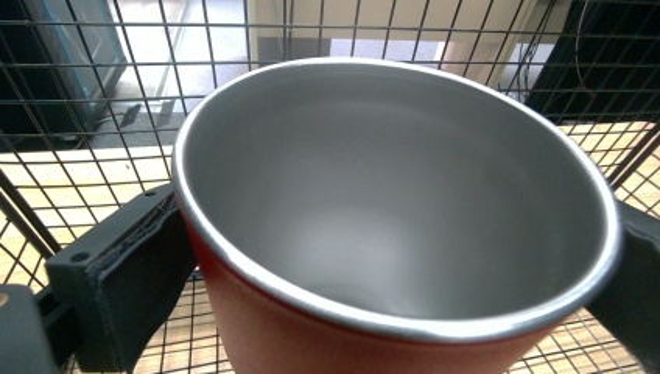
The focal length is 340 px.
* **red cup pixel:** column 389, row 211
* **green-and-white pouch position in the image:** Green-and-white pouch not visible
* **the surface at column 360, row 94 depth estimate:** 0.103 m
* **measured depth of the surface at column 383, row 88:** 0.101 m
